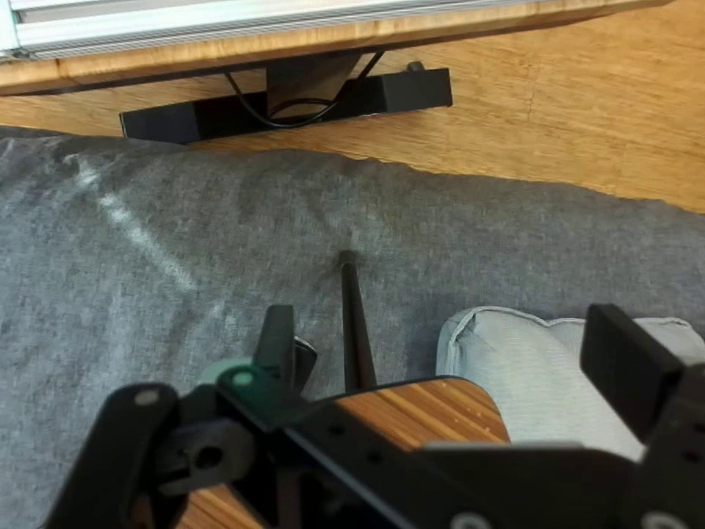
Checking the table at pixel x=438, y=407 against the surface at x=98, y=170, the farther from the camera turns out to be the surface at x=98, y=170.
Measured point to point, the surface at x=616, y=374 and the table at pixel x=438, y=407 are 10.3 centimeters apart.
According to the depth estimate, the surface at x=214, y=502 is 22.7 centimeters from the camera.
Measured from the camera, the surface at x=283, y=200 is 73.5 centimeters away.
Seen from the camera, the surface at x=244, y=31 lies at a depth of 40.5 centimeters.
